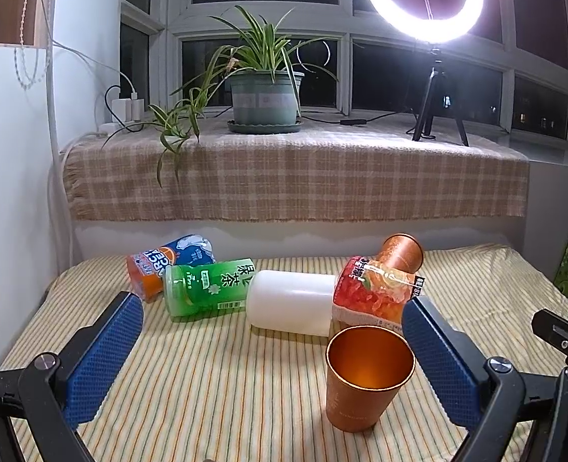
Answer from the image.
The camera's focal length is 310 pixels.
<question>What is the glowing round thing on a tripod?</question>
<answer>A ring light</answer>
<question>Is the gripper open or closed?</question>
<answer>The gripper is open.</answer>
<question>Give me the depth of the orange-blue bottle at pixel <168, 260>.</question>
<answer>Roughly 40.3cm.</answer>
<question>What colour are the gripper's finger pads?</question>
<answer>Blue</answer>
